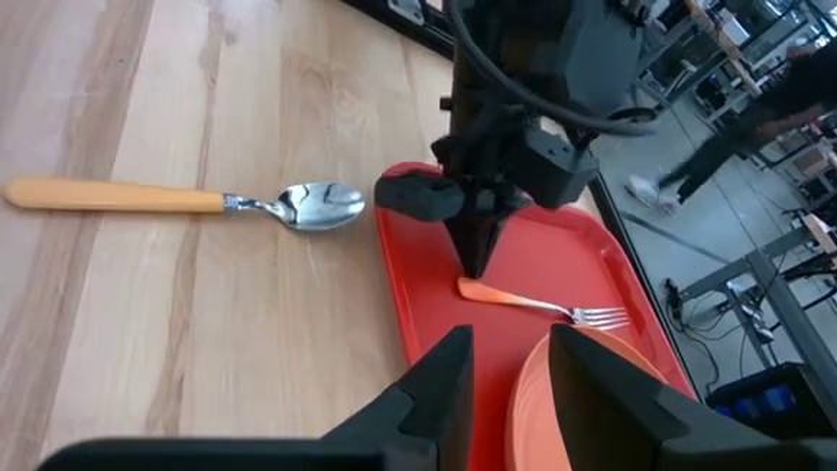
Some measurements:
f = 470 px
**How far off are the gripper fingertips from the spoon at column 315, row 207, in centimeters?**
Approx. 24.7 cm.

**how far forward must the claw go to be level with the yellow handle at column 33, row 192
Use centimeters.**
Approx. 12.7 cm.

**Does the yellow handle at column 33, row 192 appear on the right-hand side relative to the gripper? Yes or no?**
No.

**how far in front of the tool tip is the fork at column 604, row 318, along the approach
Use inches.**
Approx. 13.8 in.

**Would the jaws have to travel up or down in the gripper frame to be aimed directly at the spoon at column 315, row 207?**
Down.

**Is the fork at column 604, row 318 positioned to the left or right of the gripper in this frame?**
Right.

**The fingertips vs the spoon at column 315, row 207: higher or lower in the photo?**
Lower.

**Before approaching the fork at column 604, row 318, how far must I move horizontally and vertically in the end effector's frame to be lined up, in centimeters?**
Right 13.8 cm and down 17.8 cm.

